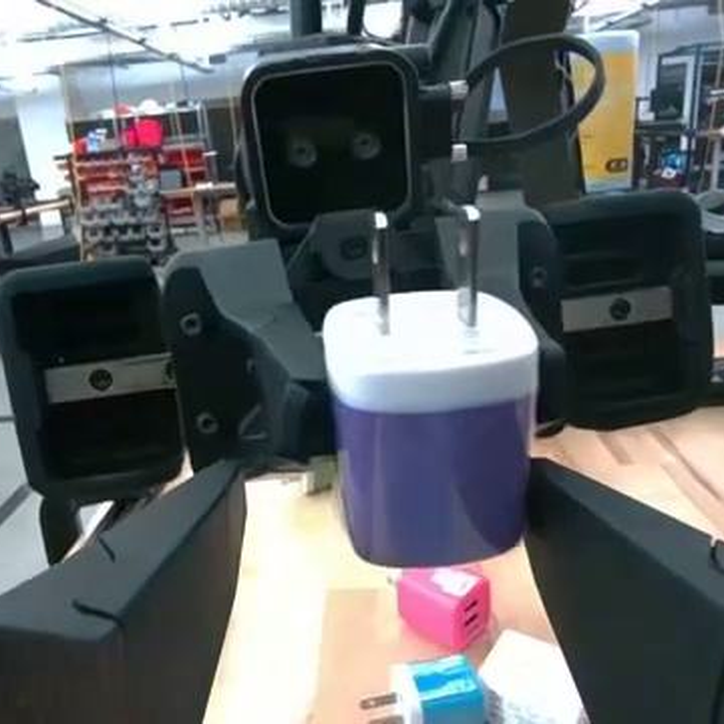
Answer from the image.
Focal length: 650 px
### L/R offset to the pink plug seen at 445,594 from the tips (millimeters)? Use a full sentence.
To line the gripper up with the pink plug seen at 445,594, it needs to move 49 millimeters right.

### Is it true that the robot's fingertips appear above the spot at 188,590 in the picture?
Yes.

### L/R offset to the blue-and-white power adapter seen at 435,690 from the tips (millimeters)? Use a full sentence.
To line the gripper up with the blue-and-white power adapter seen at 435,690, it needs to move 36 millimeters right.

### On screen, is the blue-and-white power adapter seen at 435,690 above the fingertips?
No.

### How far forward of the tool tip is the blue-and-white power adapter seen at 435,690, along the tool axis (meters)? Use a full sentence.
The along-axis distance from the fingertips to the blue-and-white power adapter seen at 435,690 works out to 0.117 meters.

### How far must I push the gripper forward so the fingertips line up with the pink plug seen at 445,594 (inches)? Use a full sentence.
Counting only the direction the gripper points, the pink plug seen at 445,594 is ahead of the jaw tips by 6.8 inches.

